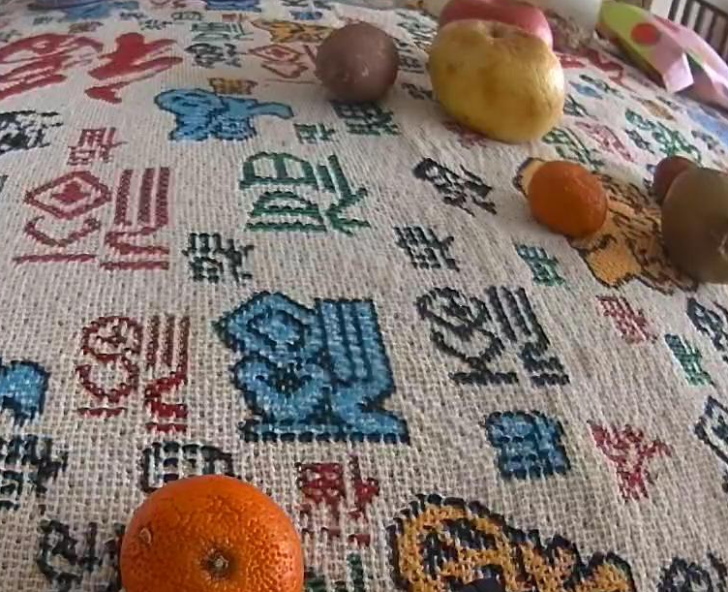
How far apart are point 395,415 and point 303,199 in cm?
9.3

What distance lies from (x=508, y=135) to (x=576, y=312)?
11.3 centimetres

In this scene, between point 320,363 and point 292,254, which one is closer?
point 320,363

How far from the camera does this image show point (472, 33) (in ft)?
0.841

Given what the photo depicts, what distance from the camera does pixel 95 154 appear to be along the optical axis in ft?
0.692

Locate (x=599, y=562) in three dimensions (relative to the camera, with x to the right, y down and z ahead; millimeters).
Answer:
(59, 57, 123)

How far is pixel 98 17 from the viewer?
35.2cm

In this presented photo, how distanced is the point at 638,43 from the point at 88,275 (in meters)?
0.521

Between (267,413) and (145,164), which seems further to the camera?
(145,164)

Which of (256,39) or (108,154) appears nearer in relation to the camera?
(108,154)

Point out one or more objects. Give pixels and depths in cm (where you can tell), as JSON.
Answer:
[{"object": "brown kiwi", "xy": [356, 61], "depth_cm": 24.8}, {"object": "orange mandarin", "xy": [212, 568], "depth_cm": 8.3}, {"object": "brown-green pear", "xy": [710, 224]}, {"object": "small mandarin", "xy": [565, 198], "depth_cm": 21.4}, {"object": "yellow pear", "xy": [495, 79], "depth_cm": 25.1}, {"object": "red apple", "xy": [493, 9], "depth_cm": 30.2}]

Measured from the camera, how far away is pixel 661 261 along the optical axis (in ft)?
0.768

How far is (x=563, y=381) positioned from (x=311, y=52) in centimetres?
24.6

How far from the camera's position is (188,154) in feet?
0.716

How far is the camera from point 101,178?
0.651 ft

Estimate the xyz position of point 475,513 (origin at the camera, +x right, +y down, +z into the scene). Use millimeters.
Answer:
(27, 47, 127)

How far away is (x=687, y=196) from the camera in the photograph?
217 mm

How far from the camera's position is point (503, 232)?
21.5cm
